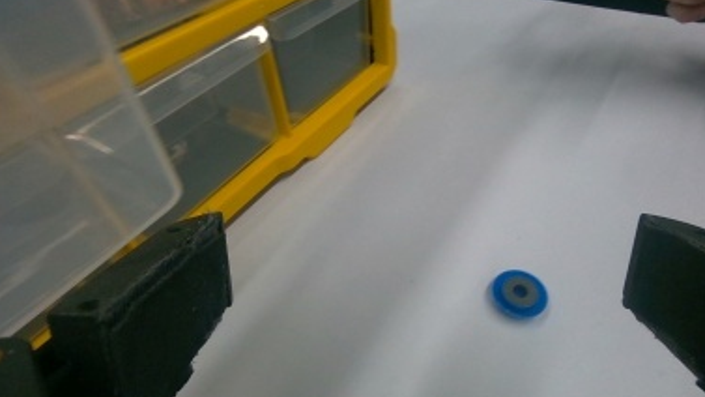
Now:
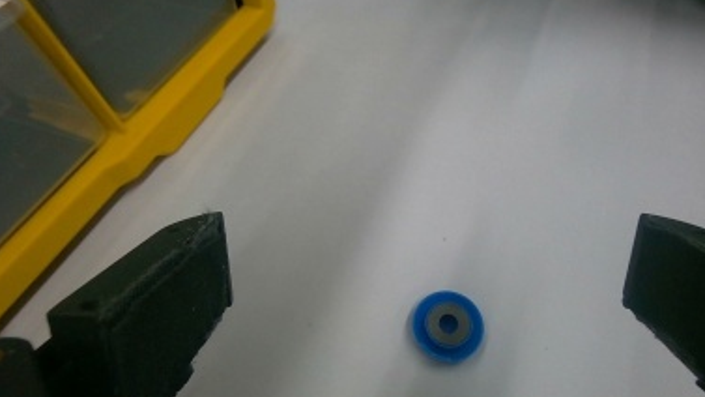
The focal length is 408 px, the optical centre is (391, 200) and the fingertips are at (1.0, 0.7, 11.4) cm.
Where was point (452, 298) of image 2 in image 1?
[523, 275]
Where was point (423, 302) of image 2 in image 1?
[500, 275]
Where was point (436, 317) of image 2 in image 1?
[510, 286]
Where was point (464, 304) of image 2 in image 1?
[533, 279]
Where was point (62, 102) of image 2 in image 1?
[255, 112]
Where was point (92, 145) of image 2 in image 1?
[268, 143]
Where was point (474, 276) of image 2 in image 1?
[541, 264]
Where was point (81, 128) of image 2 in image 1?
[262, 130]
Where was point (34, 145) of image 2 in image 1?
[228, 140]
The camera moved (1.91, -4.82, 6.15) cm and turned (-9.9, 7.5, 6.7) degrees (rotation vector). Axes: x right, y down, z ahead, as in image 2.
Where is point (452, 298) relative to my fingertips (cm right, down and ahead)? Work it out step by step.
In image 1: (523, 275)
Lens distortion: small
Corrected for the turn = (523, 275) rotated by (9.9, -7.5, -6.7) degrees = (468, 190)
Parallax in y = 190 - 298 = -108 px
Pixels from centre = 190 - 200 = -10 px
Depth = (focal length × move down - pixels from centre × move ahead) / parallax = (408 × (-4.82) - (-10) × 6.15) / (-108) = (-1966.56 - (-61.5)) / (-108) = -1905.06 / (-108) = 17.6 cm
Right of the camera = (x - centre x) × depth / focal length = (452 - 391) × 17.6 / 408 = 2.6 cm
Down from the camera = (y - centre y) × depth / focal length = (298 - 200) × 17.6 / 408 = 4.2 cm
From the fingertips = (right, down, depth) - fingertips = (2.6, 4.2, 17.6) - (1.0, 0.7, 11.4) = (1.6, 3.5, 6.2) cm
Between the fingers? no
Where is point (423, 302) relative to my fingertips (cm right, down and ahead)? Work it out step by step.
In image 1: (500, 275)
Lens distortion: small
Corrected for the turn = (500, 275) rotated by (9.9, -7.5, -6.7) degrees = (447, 193)
Parallax in y = 193 - 302 = -109 px
Pixels from centre = 193 - 200 = -7 px
Depth = (focal length × move down - pixels from centre × move ahead) / parallax = (408 × (-4.82) - (-7) × 6.15) / (-109) = (-1966.56 - (-43.05)) / (-109) = -1923.51 / (-109) = 17.6 cm
Right of the camera = (x - centre x) × depth / focal length = (423 - 391) × 17.6 / 408 = 1.4 cm
Down from the camera = (y - centre y) × depth / focal length = (302 - 200) × 17.6 / 408 = 4.4 cm
From the fingertips = (right, down, depth) - fingertips = (1.4, 4.4, 17.6) - (1.0, 0.7, 11.4) = (0.4, 3.7, 6.2) cm
Between the fingers? no
